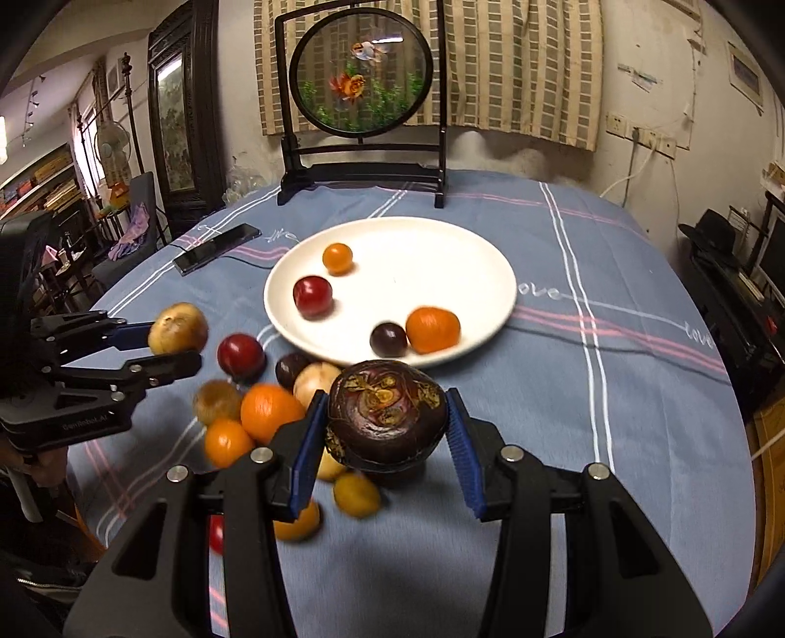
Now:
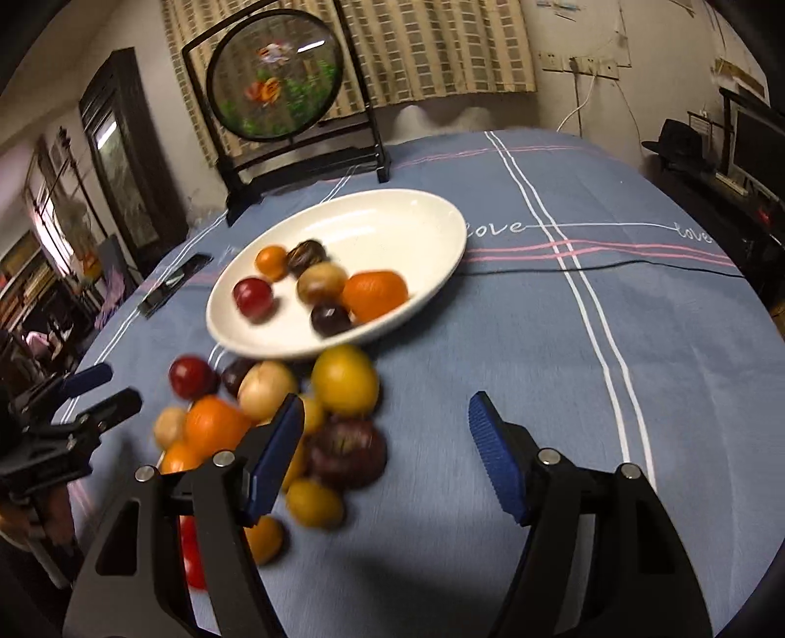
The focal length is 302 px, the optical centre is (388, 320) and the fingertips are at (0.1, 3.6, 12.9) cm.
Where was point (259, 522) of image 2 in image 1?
[300, 516]
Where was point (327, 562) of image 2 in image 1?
[356, 545]
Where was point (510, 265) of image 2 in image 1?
[543, 329]
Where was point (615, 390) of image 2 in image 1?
[599, 454]
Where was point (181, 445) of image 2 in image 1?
[230, 421]
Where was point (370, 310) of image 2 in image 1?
[428, 343]
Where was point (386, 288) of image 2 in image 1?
[445, 327]
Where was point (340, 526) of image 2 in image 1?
[373, 515]
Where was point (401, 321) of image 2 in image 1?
[451, 358]
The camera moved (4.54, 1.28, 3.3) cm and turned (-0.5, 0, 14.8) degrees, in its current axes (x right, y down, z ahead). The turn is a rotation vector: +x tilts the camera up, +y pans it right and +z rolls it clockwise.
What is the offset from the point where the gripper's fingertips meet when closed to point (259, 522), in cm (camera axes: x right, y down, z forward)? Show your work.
Match in image 1: (300, 516)
Lens distortion: too large to triangulate
Depth ≈ 11.3 cm
Right of the camera ≈ -6.3 cm
Down from the camera ≈ 9.9 cm
From the fingertips = (right, down, depth) − fingertips = (-6.3, 9.9, 11.3) − (0.1, 3.6, 12.9) = (-6.4, 6.3, -1.6) cm
Between the fingers? no
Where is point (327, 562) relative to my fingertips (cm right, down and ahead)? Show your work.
Match in image 1: (356, 545)
Lens distortion: too large to triangulate
Depth ≈ 11.0 cm
Right of the camera ≈ -3.0 cm
Down from the camera ≈ 11.8 cm
From the fingertips = (right, down, depth) − fingertips = (-3.0, 11.8, 11.0) − (0.1, 3.6, 12.9) = (-3.1, 8.2, -1.9) cm
Between the fingers? no
